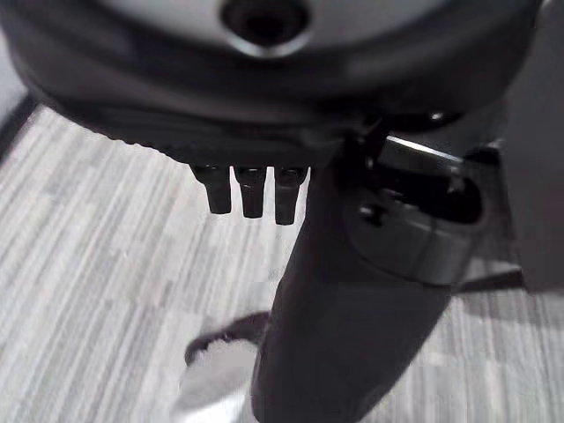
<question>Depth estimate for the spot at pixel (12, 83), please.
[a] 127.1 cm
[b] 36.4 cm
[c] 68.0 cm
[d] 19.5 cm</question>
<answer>[c] 68.0 cm</answer>
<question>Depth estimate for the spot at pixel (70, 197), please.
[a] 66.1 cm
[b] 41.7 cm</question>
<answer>[a] 66.1 cm</answer>
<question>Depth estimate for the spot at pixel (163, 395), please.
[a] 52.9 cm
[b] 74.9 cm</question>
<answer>[a] 52.9 cm</answer>
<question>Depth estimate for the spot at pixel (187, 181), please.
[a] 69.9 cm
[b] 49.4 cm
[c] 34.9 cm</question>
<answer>[a] 69.9 cm</answer>
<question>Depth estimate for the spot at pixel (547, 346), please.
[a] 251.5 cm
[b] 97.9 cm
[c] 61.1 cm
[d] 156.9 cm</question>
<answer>[c] 61.1 cm</answer>
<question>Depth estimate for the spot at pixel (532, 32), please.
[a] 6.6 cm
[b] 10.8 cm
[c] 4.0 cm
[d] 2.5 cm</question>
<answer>[c] 4.0 cm</answer>
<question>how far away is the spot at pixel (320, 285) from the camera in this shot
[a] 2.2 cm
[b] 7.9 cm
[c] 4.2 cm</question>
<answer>[b] 7.9 cm</answer>
